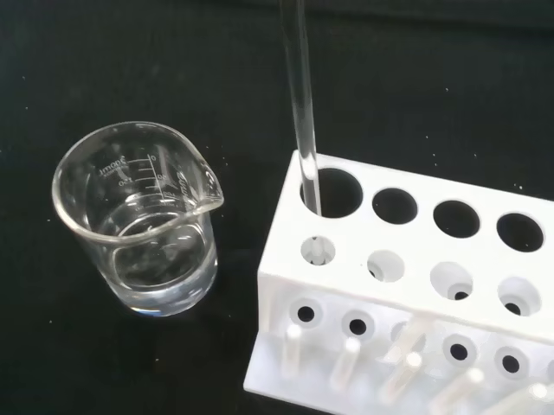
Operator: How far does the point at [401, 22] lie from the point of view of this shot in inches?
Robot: 17.6
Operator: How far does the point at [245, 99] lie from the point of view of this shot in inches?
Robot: 15.7
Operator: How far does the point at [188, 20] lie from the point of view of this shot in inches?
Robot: 17.4
